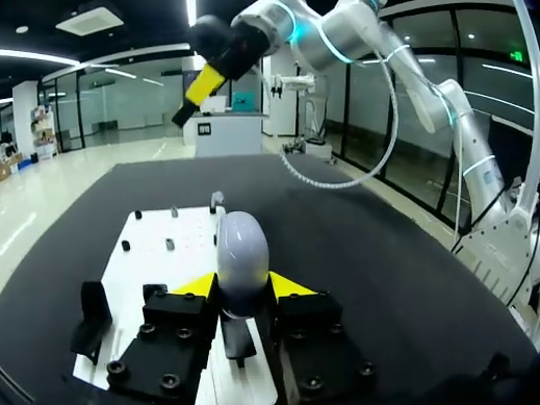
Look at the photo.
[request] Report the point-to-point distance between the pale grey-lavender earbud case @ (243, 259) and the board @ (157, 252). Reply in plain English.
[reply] ~20.1 cm
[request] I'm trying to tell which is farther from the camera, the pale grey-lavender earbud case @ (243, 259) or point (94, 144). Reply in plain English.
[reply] Farther: point (94, 144)
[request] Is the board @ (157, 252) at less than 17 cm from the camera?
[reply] Nope
